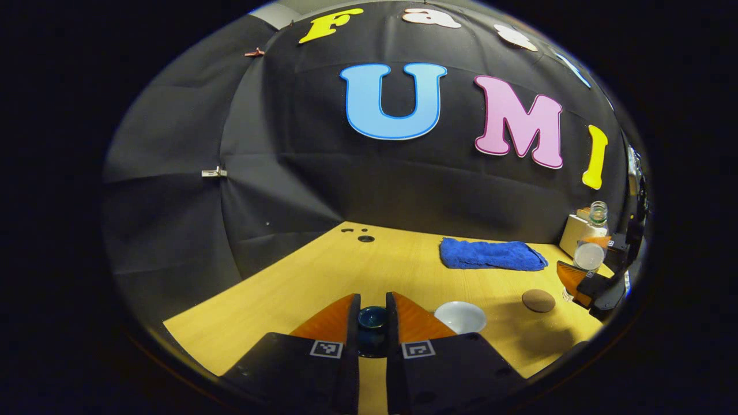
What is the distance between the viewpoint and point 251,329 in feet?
0.585

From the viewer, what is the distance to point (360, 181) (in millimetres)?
612

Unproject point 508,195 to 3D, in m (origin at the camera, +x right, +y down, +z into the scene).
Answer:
(0.451, -0.061, 0.476)

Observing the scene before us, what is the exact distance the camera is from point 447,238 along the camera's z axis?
1.831 ft

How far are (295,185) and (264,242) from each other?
11.47 inches

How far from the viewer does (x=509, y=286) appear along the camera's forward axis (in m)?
0.305

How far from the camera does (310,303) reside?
0.274 m

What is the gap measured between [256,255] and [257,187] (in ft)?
1.004

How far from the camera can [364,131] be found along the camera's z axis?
517 mm

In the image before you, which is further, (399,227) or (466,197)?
(399,227)

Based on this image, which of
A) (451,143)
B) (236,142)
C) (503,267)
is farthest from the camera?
(236,142)

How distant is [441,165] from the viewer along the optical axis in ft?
1.670

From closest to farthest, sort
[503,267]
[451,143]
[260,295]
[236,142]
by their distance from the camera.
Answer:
1. [260,295]
2. [503,267]
3. [451,143]
4. [236,142]

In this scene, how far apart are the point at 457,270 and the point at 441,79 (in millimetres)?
619

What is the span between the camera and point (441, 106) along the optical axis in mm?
426

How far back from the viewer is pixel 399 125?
1.587 ft

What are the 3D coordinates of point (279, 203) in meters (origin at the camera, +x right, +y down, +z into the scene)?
(-0.354, -0.037, 0.662)

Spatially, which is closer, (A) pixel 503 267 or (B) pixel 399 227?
(A) pixel 503 267

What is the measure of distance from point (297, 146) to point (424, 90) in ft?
1.613

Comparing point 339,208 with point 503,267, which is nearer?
point 503,267

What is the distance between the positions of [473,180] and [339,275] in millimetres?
484

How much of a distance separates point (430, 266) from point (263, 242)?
621 mm

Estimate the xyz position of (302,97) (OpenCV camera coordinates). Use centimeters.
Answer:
(-24.2, -47.1, 51.6)
